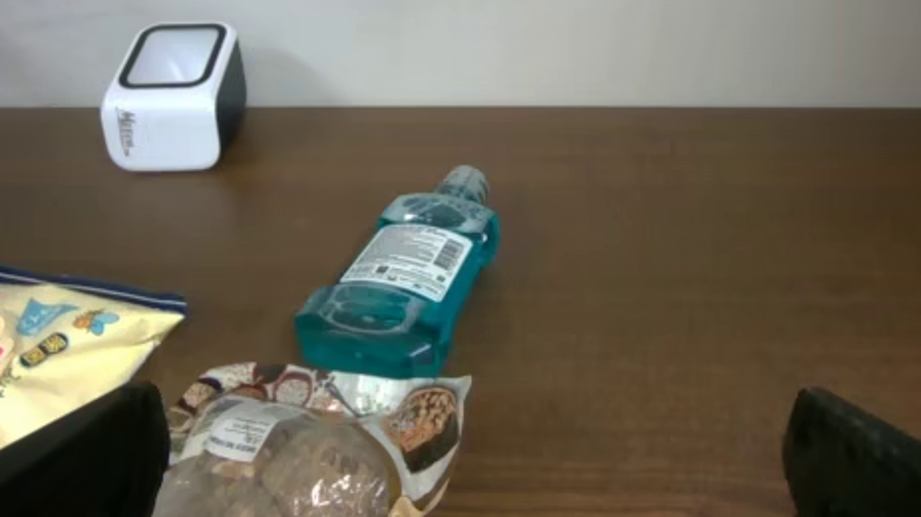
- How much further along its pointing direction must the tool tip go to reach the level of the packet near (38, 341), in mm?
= 167
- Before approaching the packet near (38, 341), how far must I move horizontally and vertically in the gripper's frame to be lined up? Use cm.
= 20.4 to the left and 12.1 down
